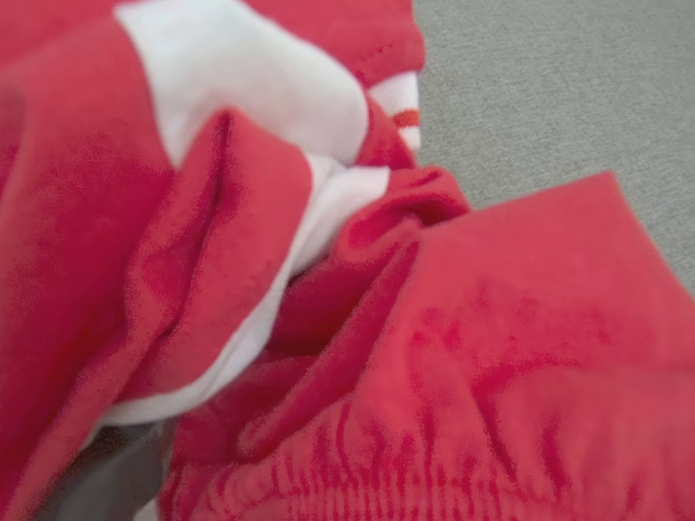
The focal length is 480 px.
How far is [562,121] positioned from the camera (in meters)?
0.205

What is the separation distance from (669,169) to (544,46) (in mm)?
72

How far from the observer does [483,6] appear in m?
0.228

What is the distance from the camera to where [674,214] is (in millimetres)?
195

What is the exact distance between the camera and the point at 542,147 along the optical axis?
7.73 inches

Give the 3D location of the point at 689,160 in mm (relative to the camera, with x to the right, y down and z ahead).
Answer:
(134, -38, 210)

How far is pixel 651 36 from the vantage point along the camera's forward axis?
0.242 meters

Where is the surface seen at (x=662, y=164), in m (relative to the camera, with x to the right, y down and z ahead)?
(0.121, -0.036, 0.205)

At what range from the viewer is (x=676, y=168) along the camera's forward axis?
20.6cm

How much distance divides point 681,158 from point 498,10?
97mm

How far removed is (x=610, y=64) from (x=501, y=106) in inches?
2.45

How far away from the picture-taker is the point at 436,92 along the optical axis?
19.7 centimetres

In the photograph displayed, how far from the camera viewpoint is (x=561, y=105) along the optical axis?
0.687 ft

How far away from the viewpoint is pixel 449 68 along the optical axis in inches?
8.07

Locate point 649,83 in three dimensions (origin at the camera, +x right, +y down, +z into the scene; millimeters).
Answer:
(126, -73, 226)
